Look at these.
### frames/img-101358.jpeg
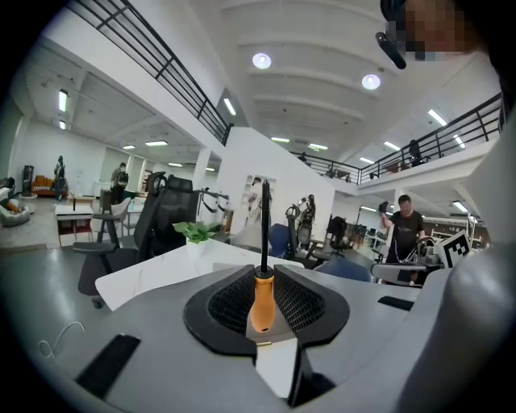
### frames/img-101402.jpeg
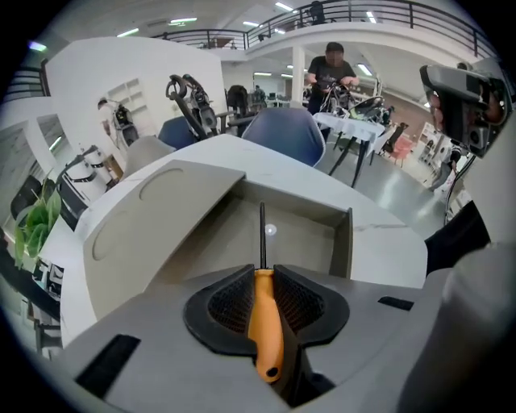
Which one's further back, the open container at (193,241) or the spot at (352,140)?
the spot at (352,140)

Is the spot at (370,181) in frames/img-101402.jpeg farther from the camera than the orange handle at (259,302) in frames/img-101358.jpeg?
yes

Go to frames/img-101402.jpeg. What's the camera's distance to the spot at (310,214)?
~0.15 m

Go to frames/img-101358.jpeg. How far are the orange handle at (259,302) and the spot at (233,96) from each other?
~5.56 m

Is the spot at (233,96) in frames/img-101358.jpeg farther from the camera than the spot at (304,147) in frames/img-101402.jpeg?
yes

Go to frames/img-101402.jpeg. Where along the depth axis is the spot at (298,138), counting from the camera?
~0.60 m

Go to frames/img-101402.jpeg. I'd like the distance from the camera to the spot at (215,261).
~0.13 m

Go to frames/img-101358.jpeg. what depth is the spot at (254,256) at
~0.71 m

